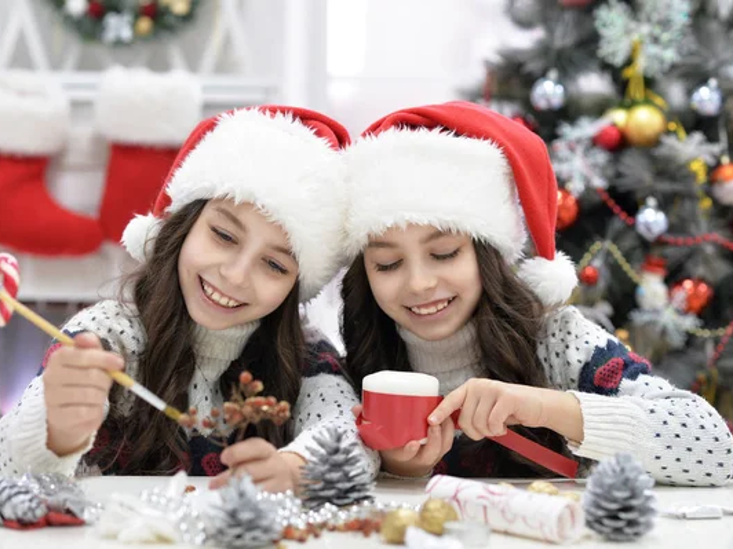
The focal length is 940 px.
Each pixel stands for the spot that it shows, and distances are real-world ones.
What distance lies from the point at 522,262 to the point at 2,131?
1.68 m

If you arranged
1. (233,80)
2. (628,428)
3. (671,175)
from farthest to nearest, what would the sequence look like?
(233,80), (671,175), (628,428)

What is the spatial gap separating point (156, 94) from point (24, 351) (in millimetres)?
918

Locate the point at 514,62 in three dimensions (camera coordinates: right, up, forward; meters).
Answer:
(0.37, 0.53, 2.35)

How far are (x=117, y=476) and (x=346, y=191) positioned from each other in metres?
0.47

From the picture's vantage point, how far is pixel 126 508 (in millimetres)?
779

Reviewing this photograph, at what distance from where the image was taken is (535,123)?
92.0 inches

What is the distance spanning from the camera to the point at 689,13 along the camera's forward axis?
232 cm

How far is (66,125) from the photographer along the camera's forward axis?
258cm

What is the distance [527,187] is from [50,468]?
0.71 metres

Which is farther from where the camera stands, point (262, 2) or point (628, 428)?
point (262, 2)

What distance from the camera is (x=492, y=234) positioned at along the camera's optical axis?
1.26 m

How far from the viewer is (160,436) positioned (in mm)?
1217

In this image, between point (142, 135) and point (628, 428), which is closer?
point (628, 428)

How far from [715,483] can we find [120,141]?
1.91 meters

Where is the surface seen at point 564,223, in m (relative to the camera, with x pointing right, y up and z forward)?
(0.48, 0.12, 2.29)

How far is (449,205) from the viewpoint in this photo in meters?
1.21

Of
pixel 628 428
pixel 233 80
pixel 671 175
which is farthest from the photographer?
pixel 233 80

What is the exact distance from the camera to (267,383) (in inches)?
51.3

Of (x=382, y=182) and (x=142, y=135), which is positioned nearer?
(x=382, y=182)

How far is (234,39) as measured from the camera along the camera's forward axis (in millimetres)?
2952

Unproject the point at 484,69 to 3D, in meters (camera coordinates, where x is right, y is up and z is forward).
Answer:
(0.32, 0.55, 2.54)

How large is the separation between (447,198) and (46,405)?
564 mm
